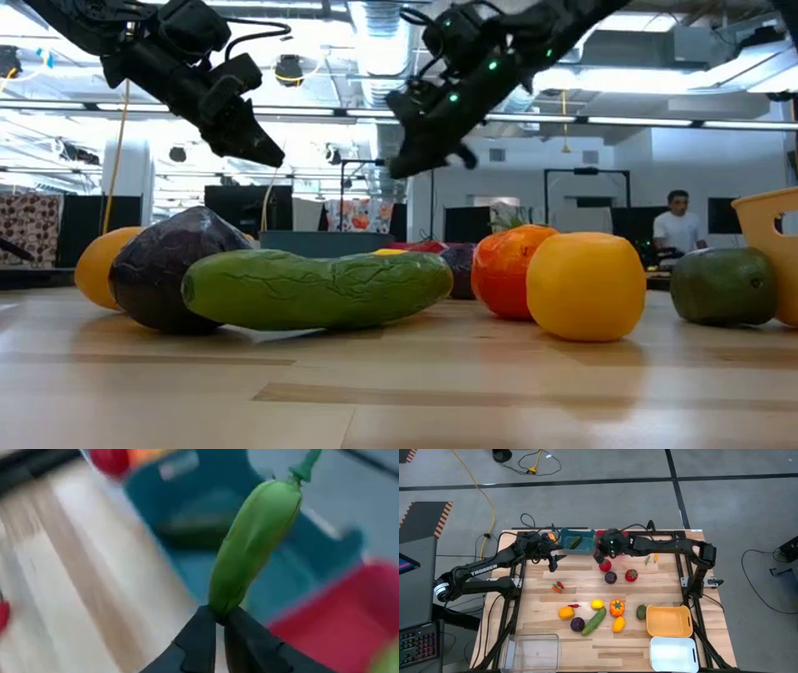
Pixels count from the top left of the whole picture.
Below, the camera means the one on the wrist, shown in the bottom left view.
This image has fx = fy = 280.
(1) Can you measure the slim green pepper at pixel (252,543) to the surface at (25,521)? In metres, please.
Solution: 0.384
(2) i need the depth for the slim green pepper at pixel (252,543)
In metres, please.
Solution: 0.091
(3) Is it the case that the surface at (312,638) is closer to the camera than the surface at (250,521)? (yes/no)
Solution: no
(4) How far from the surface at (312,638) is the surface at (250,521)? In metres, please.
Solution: 0.204
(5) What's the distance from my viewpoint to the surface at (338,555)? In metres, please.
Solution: 0.246
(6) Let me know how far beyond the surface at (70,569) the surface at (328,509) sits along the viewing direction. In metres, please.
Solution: 1.093
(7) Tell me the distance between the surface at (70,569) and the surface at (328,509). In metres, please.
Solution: 1.370
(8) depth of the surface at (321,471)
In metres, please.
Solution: 1.583
